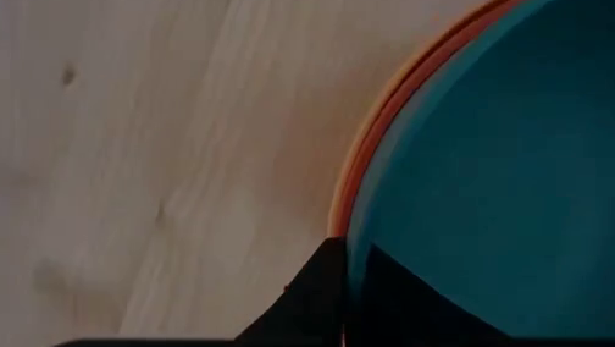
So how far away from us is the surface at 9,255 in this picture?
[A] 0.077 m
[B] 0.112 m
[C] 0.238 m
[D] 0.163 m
[D]
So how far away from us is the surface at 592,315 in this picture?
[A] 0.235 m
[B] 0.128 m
[B]
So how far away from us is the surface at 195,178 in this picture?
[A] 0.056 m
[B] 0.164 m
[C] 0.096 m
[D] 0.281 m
[B]
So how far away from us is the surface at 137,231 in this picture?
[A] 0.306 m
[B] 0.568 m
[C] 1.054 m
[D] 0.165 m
[D]
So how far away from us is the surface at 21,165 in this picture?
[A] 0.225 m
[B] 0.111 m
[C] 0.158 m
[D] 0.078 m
[C]
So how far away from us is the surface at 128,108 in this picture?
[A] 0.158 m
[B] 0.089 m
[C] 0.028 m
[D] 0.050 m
[A]
